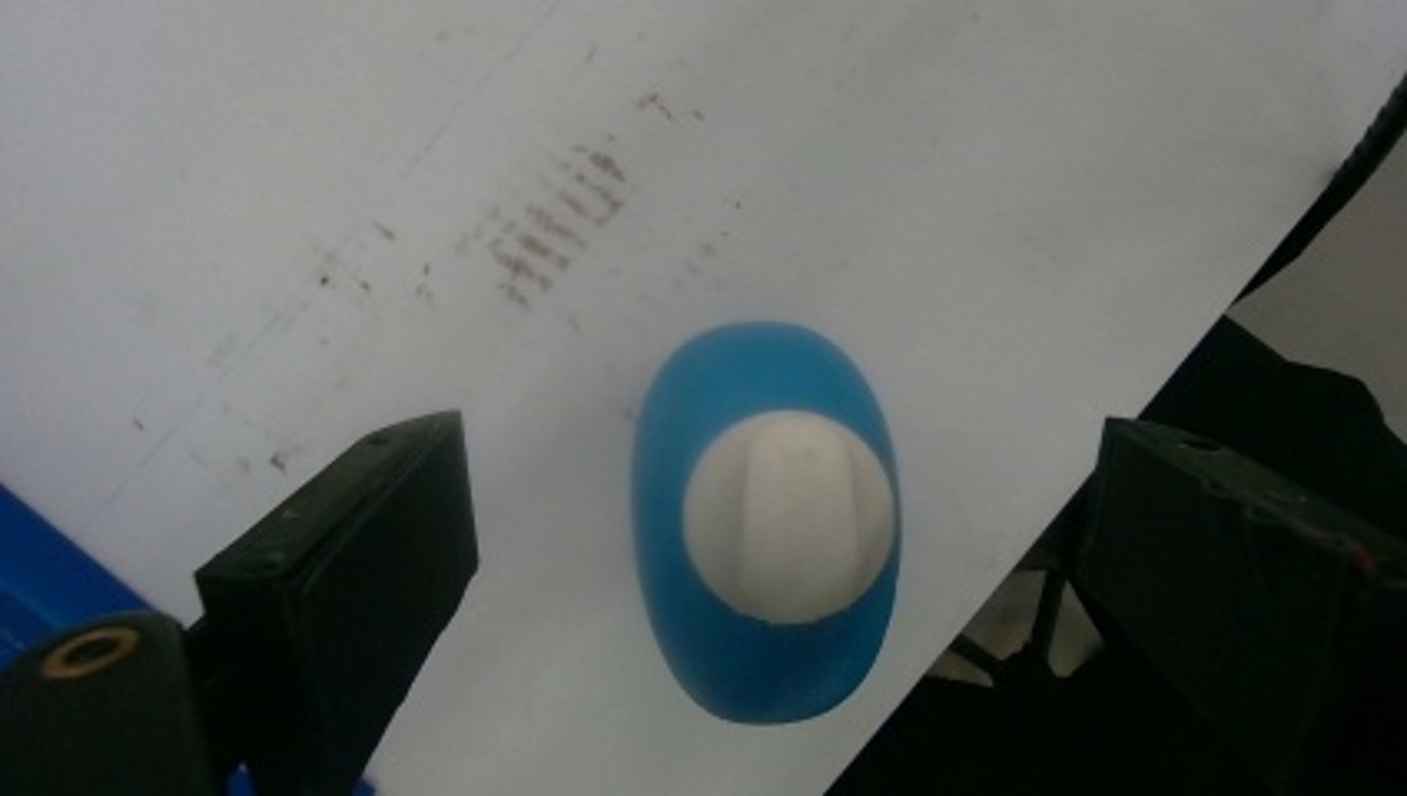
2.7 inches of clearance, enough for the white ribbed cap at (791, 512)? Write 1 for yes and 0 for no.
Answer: 1
